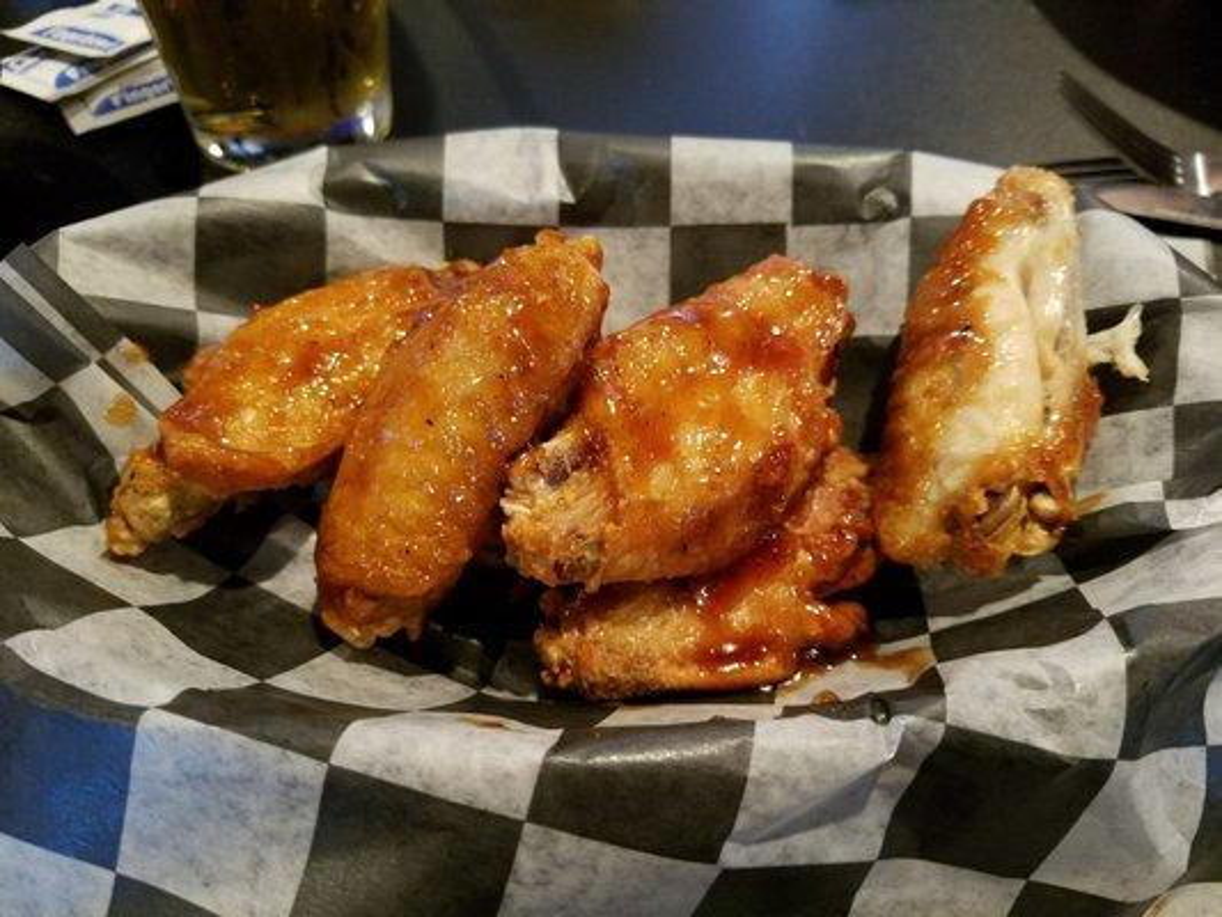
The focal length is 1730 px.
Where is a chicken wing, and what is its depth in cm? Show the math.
Position in the image: (450, 434)
Edges: (335, 631), (569, 241)
Size in pixels = sqrt((569 - 335)^2 + (631 - 241)^2) = 455 px
Actual size: about 9.3 cm
Depth = focal length * actual size / size in pixels = 1730 * 9.3 / 455 = 35.4 cm
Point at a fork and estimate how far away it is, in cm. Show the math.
Position in the image: (1145, 145)
Edges: (1062, 90), (1220, 191)
Size in pixels = sqrt((1220 - 1062)^2 + (191 - 90)^2) = 188 px
Actual size: about 5.2 cm
Depth = focal length * actual size / size in pixels = 1730 * 5.2 / 188 = 47.9 cm
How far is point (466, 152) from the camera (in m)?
0.43
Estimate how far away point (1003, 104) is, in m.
0.52
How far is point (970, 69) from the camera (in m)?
0.54
